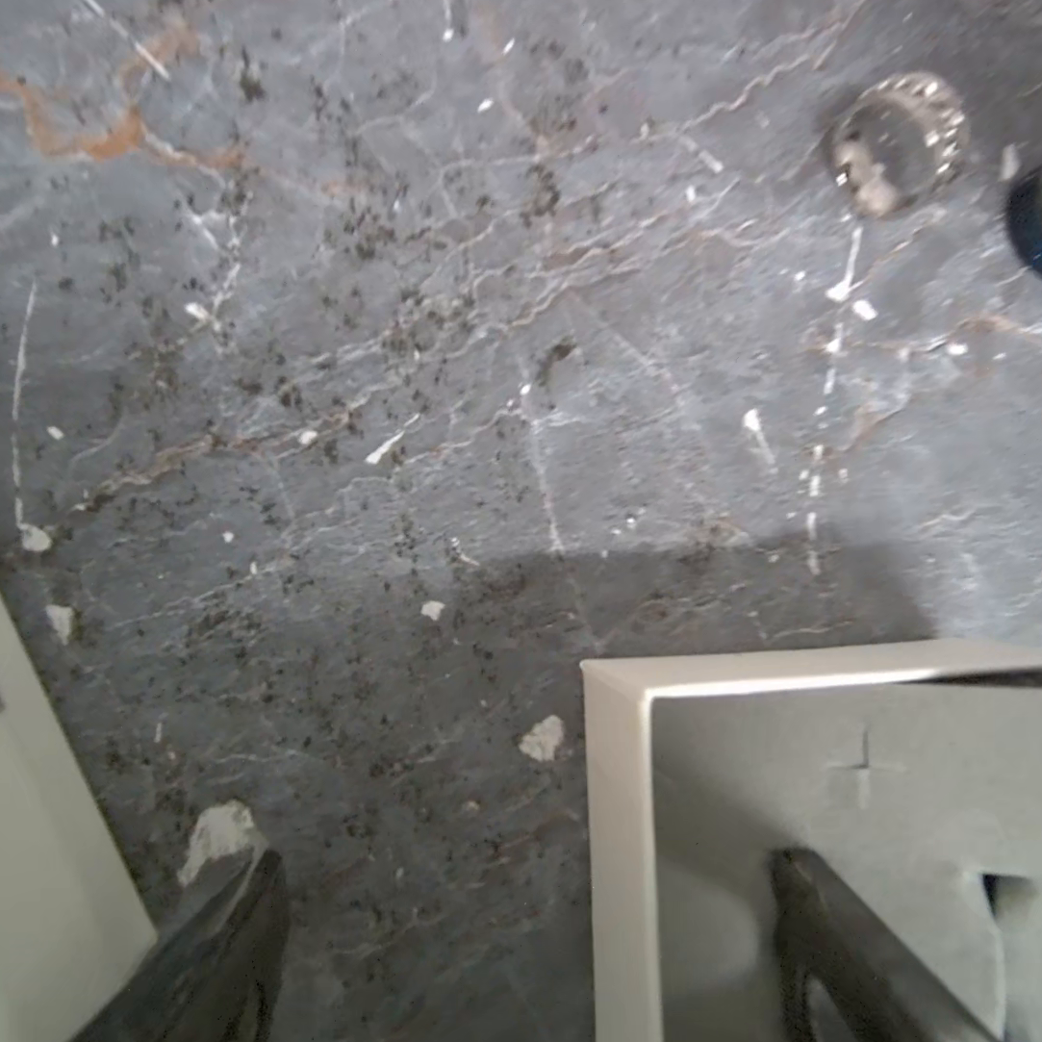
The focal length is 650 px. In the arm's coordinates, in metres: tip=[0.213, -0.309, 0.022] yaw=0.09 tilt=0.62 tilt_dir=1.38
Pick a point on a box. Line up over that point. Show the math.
Box: pixel (618, 878)
Where the gripper would land: (519, 867)
Offset right in the picture ≈ 0.011 m
Offset up in the picture ≈ 0.004 m
Picture right, in the arm's axes = (cos(yaw), sin(yaw)) = (cos(0.09), sin(0.09)) = (0.996, 0.090)
Picture up, in the arm's axes = (-sin(yaw), cos(yaw)) = (-0.090, 0.996)
Move = offset right · picture right + offset up · picture up = 0.011 · (0.996, 0.090) + 0.004 · (-0.090, 0.996) = (0.011, 0.005) m
Goal = tip + move = (0.213, -0.309) + (0.011, 0.005) = (0.224, -0.304) m
Distance to move = √(0.011² + 0.005²) = 0.012 m
Lined up before moving (within 0.02 m)? 0.012 < 0.02, so yes
